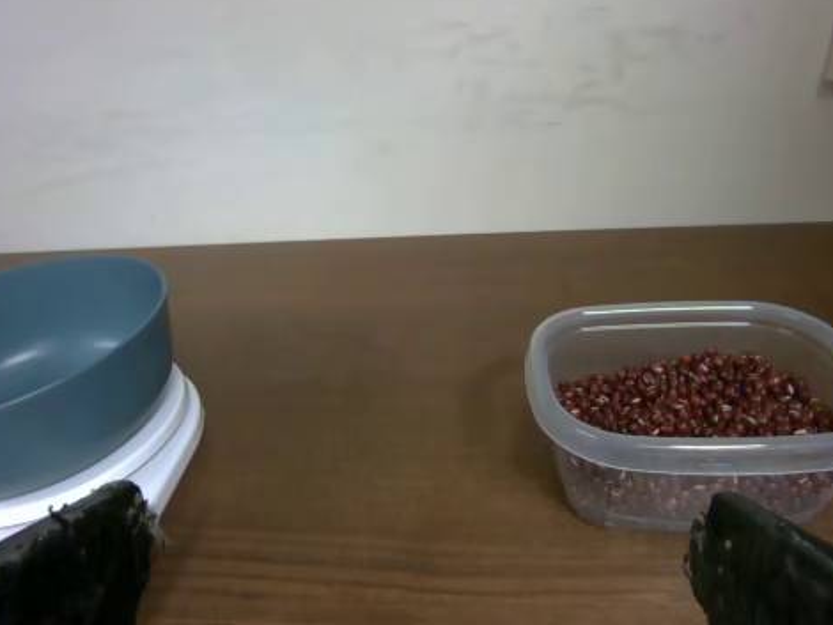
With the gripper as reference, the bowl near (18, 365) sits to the left.
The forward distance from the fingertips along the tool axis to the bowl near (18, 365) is 9.5 inches.
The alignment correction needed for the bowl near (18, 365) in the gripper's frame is 10.4 inches left and 4.5 inches down.
